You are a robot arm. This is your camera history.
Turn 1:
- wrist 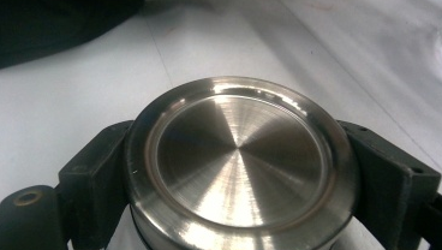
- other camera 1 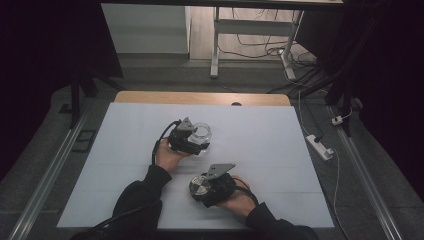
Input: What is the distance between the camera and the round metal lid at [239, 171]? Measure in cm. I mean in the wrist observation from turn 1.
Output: 7.2
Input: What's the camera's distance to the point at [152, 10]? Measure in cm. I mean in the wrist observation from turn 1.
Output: 18.1
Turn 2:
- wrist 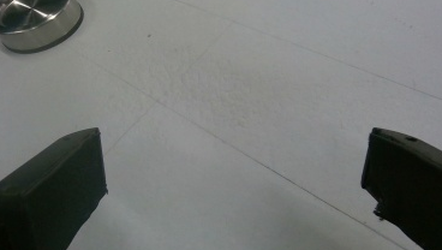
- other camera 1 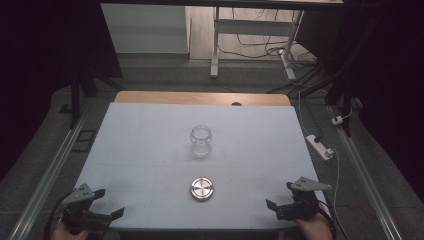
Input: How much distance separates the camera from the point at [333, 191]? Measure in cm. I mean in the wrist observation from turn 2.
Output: 13.8
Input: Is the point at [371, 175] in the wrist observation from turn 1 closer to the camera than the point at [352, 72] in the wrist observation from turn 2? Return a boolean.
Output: true
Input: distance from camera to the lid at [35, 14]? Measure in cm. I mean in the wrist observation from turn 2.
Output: 20.6
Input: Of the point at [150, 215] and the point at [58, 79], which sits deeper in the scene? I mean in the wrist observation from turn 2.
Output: point at [58, 79]
